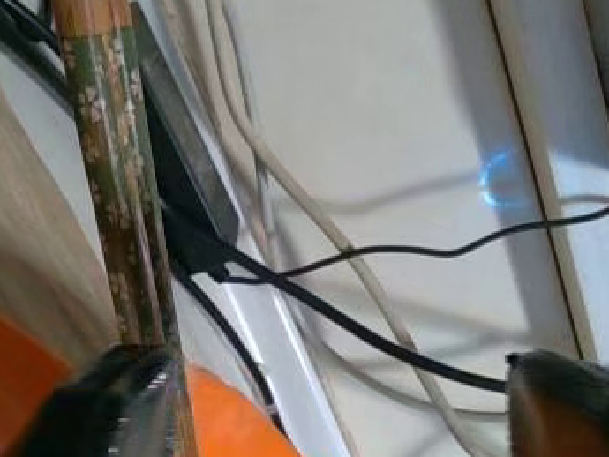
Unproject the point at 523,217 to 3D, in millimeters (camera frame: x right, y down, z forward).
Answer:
(130, -4, 431)

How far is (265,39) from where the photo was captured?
405mm

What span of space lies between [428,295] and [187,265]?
0.156m

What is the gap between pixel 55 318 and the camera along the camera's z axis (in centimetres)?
23.4

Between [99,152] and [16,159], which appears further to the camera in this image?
[16,159]

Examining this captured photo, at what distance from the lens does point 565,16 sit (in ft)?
1.238

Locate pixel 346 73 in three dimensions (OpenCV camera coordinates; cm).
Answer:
(2.3, -8.4, 40.9)

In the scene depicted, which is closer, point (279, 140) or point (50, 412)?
point (50, 412)

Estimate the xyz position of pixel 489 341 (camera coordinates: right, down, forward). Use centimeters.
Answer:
(11.9, 7.5, 45.7)

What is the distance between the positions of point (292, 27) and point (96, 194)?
0.315m

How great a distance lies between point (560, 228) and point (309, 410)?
0.197 m

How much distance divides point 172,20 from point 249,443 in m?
0.261

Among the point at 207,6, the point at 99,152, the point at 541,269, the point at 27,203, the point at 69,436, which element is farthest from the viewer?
the point at 541,269

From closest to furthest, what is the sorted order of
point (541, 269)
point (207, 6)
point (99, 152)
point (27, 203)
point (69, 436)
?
point (69, 436) → point (99, 152) → point (27, 203) → point (207, 6) → point (541, 269)

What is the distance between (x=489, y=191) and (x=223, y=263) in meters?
0.164

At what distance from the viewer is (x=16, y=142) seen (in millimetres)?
255

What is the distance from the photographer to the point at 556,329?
17.80 inches

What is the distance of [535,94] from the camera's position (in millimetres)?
390

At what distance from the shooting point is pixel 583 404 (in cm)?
8.1

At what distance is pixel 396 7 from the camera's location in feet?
1.316

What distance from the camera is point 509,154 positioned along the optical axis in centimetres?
42.2

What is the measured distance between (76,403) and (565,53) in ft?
1.185
